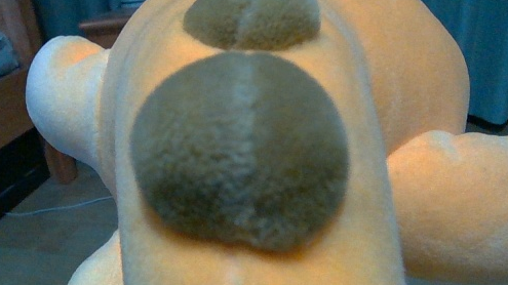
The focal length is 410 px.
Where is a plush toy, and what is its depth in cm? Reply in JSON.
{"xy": [273, 111], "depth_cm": 5.3}
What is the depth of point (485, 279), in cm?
9.9
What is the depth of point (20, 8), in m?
1.102
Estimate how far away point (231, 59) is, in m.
0.056
